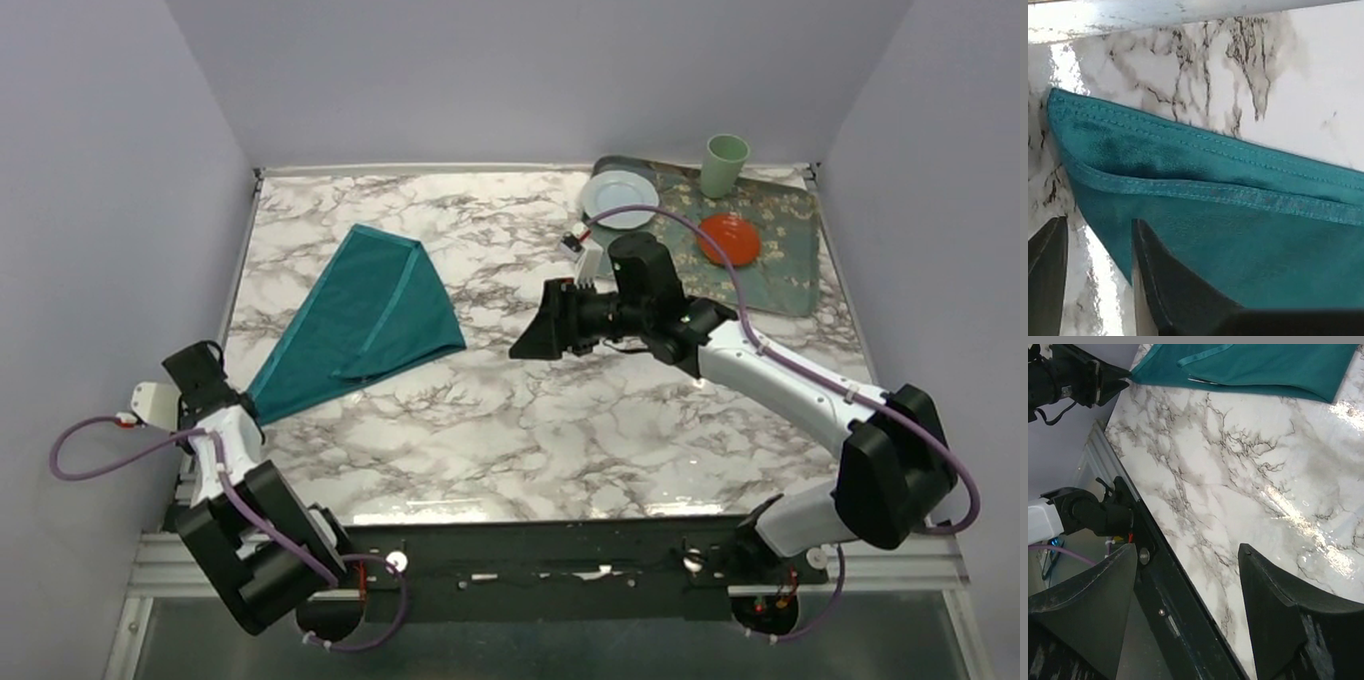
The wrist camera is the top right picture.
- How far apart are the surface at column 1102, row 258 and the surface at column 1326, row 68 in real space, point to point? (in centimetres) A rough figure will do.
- 12 cm
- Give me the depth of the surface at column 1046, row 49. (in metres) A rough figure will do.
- 0.15 m
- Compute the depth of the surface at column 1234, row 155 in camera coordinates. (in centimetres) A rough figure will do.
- 19 cm
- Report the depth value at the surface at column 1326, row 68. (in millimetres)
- 203 mm
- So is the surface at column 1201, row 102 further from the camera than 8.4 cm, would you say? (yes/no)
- yes
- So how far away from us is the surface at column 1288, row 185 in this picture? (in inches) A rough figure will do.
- 8 in
